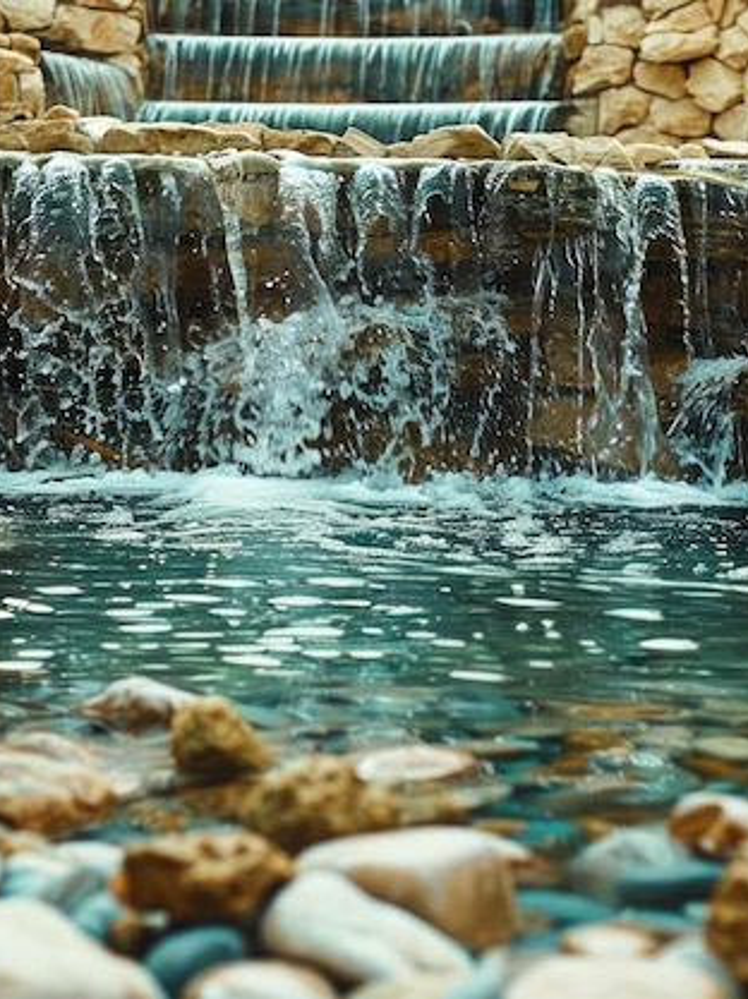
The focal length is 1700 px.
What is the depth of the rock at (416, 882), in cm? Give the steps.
Edge pixels: (307, 848), (510, 939)
Physical span: about 29.8 cm
Apparent span = sqrt((510 - 307)^2 + (939 - 848)^2) = 222 px
Distance = focal length * physical span / apparent span = 1700 * 29.8 / 222 = 228.2 cm
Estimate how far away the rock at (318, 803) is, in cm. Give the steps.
Edge pixels: (246, 827), (383, 789)
Physical span: about 21.4 cm
Apparent span = sqrt((383 - 246)^2 + (827 - 789)^2) = 142 px
Distance = focal length * physical span / apparent span = 1700 * 21.4 / 142 = 256.2 cm
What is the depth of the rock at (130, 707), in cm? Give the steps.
Edge pixels: (79, 708), (196, 696)
Physical span: about 24.1 cm
Apparent span = sqrt((196 - 79)^2 + (708 - 696)^2) = 118 px
Distance = focal length * physical span / apparent span = 1700 * 24.1 / 118 = 347.2 cm
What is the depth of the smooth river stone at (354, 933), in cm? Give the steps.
Edge pixels: (271, 898), (470, 969)
Physical span: about 26.4 cm
Apparent span = sqrt((470 - 271)^2 + (969 - 898)^2) = 211 px
Distance = focal length * physical span / apparent span = 1700 * 26.4 / 211 = 212.7 cm
